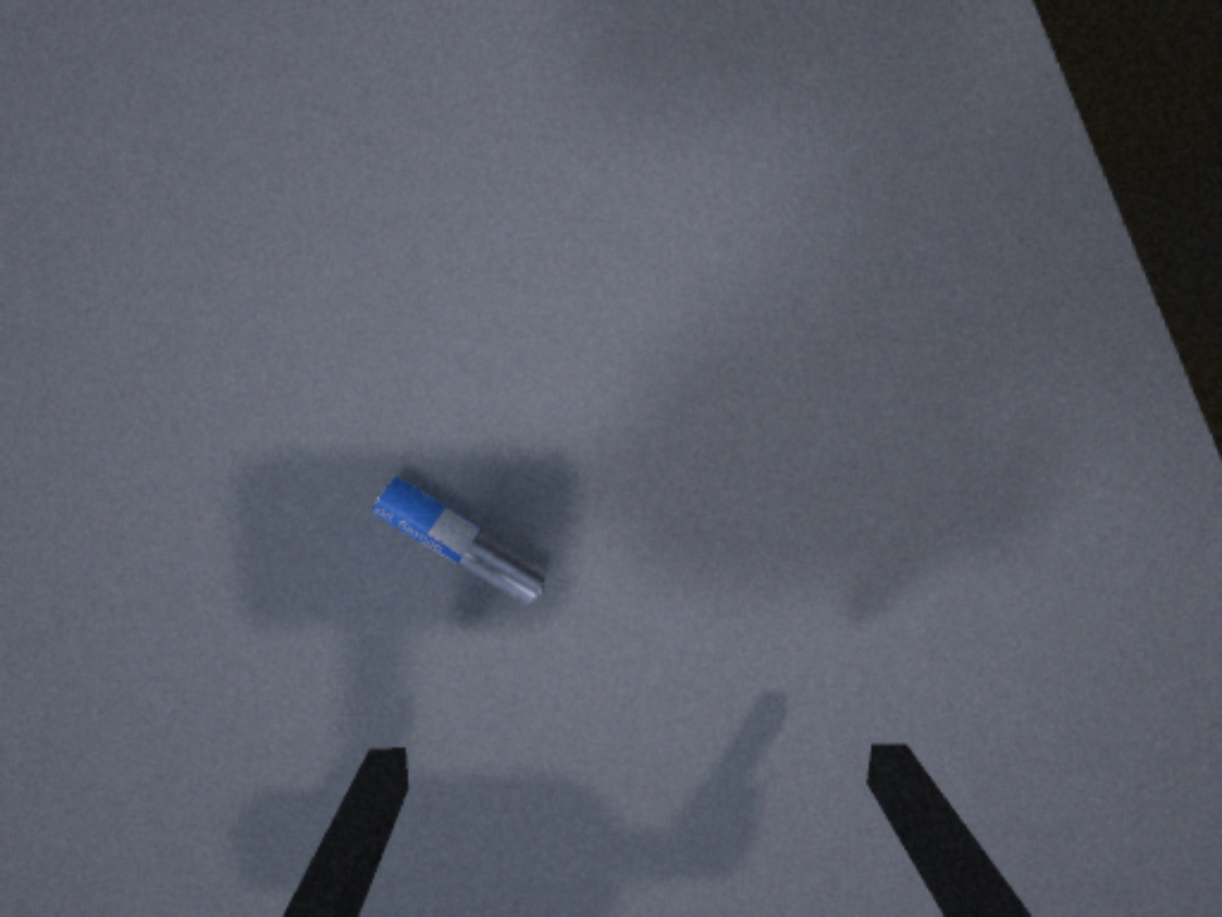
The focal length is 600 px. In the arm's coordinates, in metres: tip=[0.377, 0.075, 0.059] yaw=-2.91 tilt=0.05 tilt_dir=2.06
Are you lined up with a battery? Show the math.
Battery: pixel (459, 540)
Spot straight below the gripper: (627, 644)
Gap right in the image: about -0.041 m
Gap up in the image: about 0.035 m
Image right, in the arm's axes = (cos(yaw), sin(yaw)) = (cos(-2.91), sin(-2.91)) = (-0.973, -0.230)
Image up, in the arm's axes = (-sin(yaw), cos(yaw)) = (0.230, -0.973)
Move = gap right * image right + gap up * image up = -0.041 * (-0.973, -0.230) + 0.035 * (0.230, -0.973) = (0.048, -0.025) m
New position = tip + move = (0.377, 0.075) + (0.048, -0.025) = (0.425, 0.050) m
Distance to move = sqrt(0.048^2 + (-0.025)^2) = 0.054 m
Lined up (within 0.02 m)? 0.054 >= 0.02, so no
